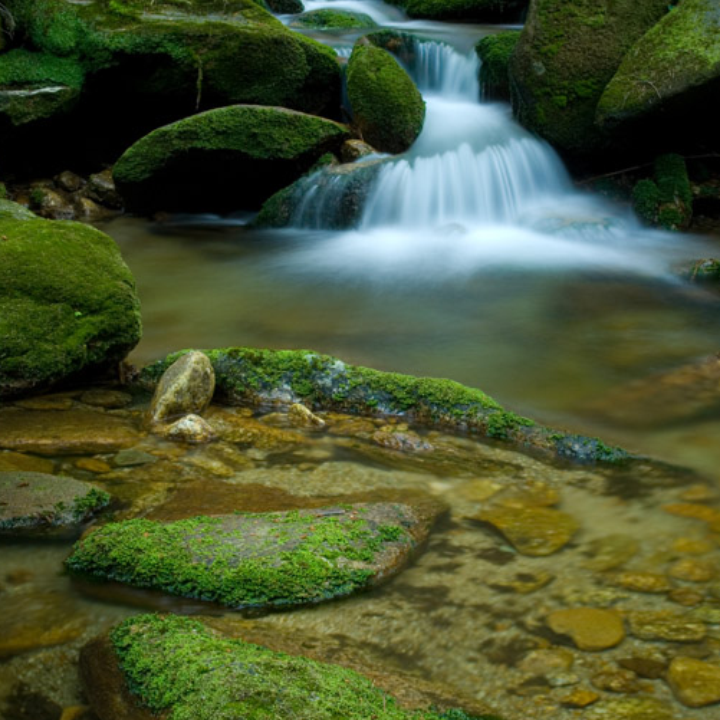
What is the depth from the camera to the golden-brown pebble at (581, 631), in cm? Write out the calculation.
Opposite edges: (547, 627), (625, 627)
Physical size across the view ≈ 23.3 cm
Size in pixels = 625 - 547 = 78 px
Focal length ≈ 920 px
Depth = focal length * physical size / size in pixels = 920 * 23.3 / 78 = 274.8 cm
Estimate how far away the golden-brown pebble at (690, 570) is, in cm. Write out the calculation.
Opposite edges: (670, 568), (716, 572)
Physical size across the view ≈ 15.7 cm
Size in pixels = sqrt((716 - 670)^2 + (572 - 568)^2) = 46 px
Depth = focal length * physical size / size in pixels = 920 * 15.7 / 46 = 314.0 cm
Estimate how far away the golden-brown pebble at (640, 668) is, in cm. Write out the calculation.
Opposite edges: (618, 662), (667, 669)
Physical size across the view ≈ 13.9 cm
Size in pixels = sqrt((667 - 618)^2 + (669 - 662)^2) = 49 px
Depth = focal length * physical size / size in pixels = 920 * 13.9 / 49 = 261.0 cm
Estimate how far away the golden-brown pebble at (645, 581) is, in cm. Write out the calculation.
Opposite edges: (612, 579), (671, 586)
Physical size across the view ≈ 19.7 cm
Size in pixels = sqrt((671 - 612)^2 + (586 - 579)^2) = 59 px
Depth = focal length * physical size / size in pixels = 920 * 19.7 / 59 = 307.2 cm
